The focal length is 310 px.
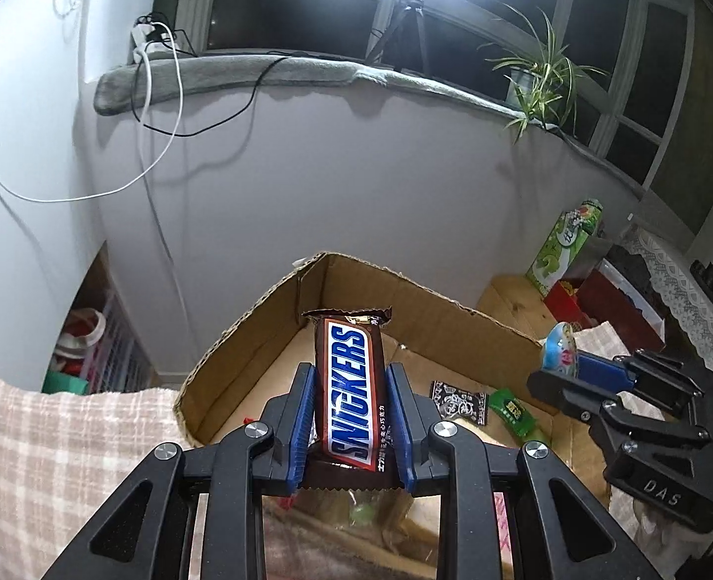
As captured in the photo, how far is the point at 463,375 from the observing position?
24.1 centimetres

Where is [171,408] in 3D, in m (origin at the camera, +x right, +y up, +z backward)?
(-0.129, -0.082, -0.172)

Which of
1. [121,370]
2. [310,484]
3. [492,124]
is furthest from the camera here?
[121,370]

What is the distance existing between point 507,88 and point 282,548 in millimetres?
804

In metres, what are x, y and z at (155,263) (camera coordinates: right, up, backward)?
(-0.413, 0.056, -0.528)

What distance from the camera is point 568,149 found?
1.818ft

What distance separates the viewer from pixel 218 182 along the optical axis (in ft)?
1.511

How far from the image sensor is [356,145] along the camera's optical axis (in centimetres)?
47.9

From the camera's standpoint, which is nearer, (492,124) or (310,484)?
(310,484)

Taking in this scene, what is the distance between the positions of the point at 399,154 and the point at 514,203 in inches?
13.23

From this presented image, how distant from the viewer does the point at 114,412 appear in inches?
5.94

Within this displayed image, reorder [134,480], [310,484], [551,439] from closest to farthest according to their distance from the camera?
[134,480]
[310,484]
[551,439]

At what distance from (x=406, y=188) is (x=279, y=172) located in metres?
0.241

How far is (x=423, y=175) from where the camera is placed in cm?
54.5

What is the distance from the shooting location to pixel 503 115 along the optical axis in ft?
1.550

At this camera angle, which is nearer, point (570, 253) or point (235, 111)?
point (235, 111)

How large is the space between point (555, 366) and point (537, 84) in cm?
55.2

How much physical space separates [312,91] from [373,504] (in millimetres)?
505

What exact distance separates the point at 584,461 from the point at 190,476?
0.798 feet

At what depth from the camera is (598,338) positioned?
320 millimetres

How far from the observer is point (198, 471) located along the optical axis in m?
0.062

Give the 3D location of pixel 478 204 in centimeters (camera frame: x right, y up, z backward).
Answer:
(27.1, 19.1, -62.3)

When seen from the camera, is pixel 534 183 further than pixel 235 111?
Yes
